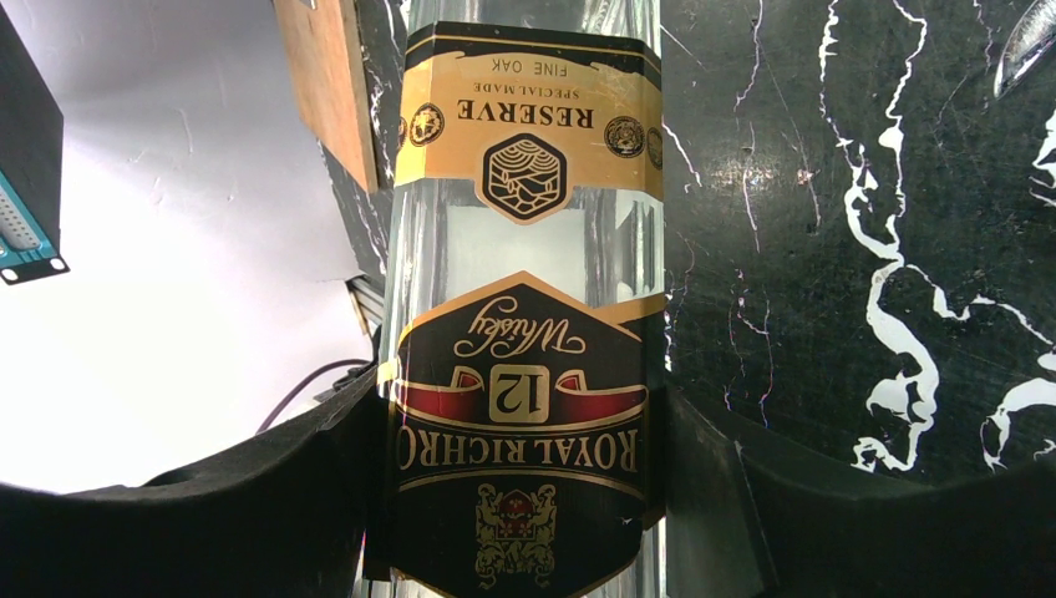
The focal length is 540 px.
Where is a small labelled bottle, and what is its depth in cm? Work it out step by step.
Location: (522, 368)
Endpoints: (386, 299), (664, 299)
Size in pixels = 664 - 386 = 278 px
Real size ≈ 6.1 cm
Depth = focal length · real size / size in pixels = 540 · 6.1 / 278 = 11.8 cm
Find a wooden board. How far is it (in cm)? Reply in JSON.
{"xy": [320, 31], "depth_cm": 53.0}
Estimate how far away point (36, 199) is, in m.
0.431
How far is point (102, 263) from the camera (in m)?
0.681
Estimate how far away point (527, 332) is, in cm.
11.1
